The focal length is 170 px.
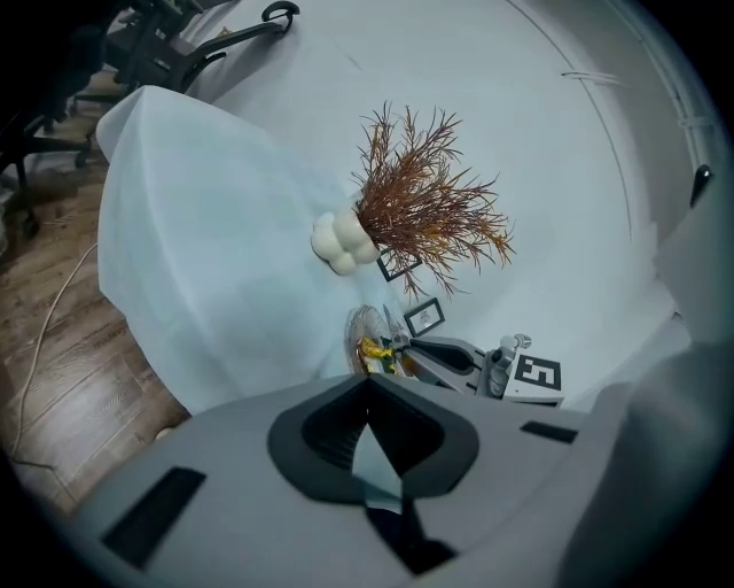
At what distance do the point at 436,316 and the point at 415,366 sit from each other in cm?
52.6

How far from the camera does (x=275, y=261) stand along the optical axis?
0.544ft

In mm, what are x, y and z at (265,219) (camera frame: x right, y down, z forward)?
(-114, -79, 170)

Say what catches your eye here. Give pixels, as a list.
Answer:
- clear dish (356,335)

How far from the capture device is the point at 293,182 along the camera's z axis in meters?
0.25

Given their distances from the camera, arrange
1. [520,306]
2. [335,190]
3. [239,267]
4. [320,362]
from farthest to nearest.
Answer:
[520,306] > [335,190] > [320,362] > [239,267]

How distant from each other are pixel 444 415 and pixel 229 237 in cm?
18.8

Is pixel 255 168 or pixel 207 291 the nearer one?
pixel 207 291

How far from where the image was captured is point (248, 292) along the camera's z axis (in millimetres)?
125

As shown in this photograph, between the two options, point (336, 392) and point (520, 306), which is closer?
point (336, 392)

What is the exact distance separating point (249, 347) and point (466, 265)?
700mm

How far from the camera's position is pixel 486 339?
69.9 cm

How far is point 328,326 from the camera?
0.21m

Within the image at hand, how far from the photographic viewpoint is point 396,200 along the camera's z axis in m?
0.18

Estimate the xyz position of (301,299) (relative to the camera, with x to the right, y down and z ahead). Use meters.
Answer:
(-0.073, 0.009, 0.182)

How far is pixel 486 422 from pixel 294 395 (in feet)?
0.27

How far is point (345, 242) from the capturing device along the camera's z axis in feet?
0.76

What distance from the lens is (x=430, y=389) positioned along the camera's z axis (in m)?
0.08
